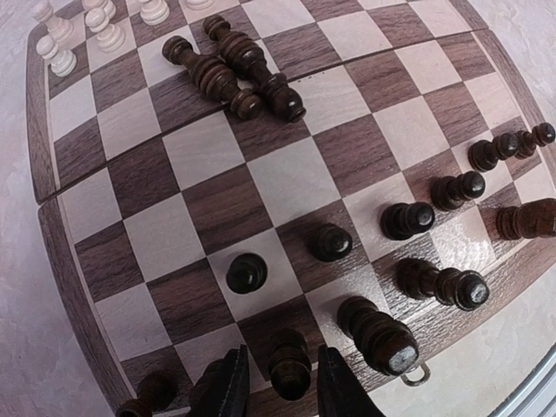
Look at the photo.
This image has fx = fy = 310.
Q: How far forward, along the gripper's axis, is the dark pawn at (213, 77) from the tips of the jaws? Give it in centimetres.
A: 6.8 cm forward.
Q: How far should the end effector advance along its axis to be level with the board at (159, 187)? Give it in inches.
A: It's 2.2 in.
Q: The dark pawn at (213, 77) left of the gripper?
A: yep
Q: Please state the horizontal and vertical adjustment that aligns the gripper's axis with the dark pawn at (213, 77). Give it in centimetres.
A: It's 2.8 cm left and 8.4 cm up in the gripper's frame.
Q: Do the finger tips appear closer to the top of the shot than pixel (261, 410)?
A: Yep.
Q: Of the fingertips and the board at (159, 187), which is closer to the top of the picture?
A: The board at (159, 187) is closer to the top edge than the fingertips.
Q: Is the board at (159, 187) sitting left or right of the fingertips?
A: I'd say left.
